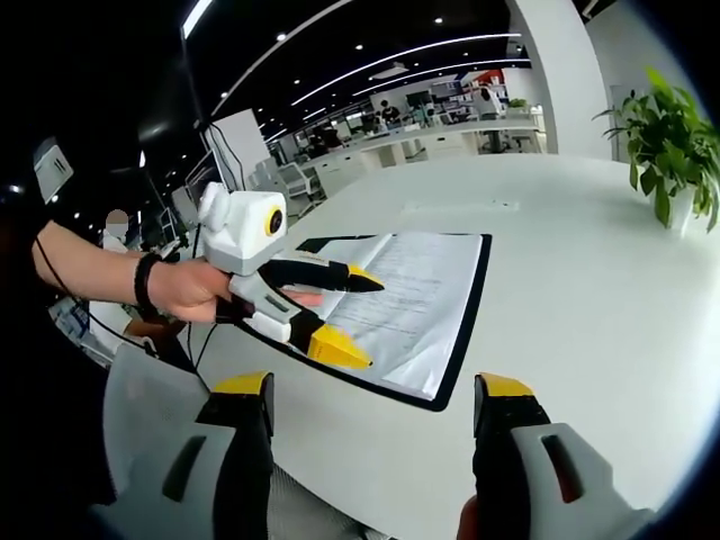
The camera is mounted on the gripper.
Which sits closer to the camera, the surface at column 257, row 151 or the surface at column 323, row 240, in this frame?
The surface at column 323, row 240.

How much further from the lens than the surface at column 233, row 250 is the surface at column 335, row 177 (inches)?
Approximately 104.3 inches.

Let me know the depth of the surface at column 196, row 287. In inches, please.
Approximately 7.1 inches.

